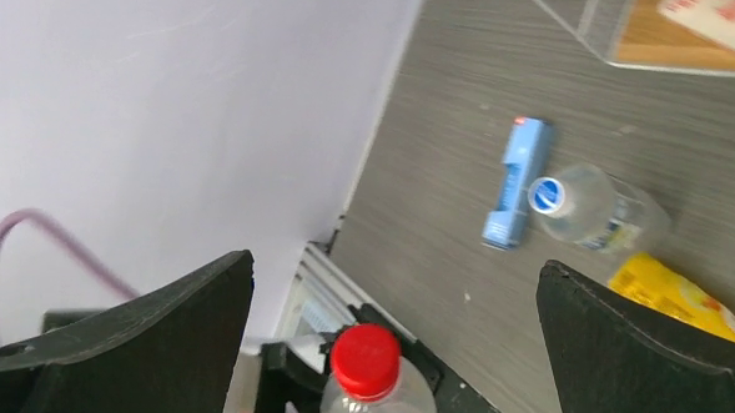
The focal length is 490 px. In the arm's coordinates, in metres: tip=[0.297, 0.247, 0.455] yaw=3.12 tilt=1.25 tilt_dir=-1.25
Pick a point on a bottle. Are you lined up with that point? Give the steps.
Bottle: pixel (381, 407)
Where the gripper would land, going straight down: (724, 305)
Error right in the image: about -0.090 m
Error up in the image: about -0.059 m
Image right, in the arm's axes = (cos(yaw), sin(yaw)) = (cos(3.12), sin(3.12)) = (-1.000, 0.022)
Image up, in the arm's axes = (-sin(yaw), cos(yaw)) = (-0.022, -1.000)
Move = error right * image right + error up * image up = -0.090 * (-1.000, 0.022) + (-0.059) * (-0.022, -1.000) = (0.091, 0.057) m
New position = tip + move = (0.297, 0.247) + (0.091, 0.057) = (0.388, 0.304) m
Distance to move = sqrt(0.091^2 + 0.057^2) = 0.107 m
Lined up (within 0.02 m)? 0.107 >= 0.02, so no
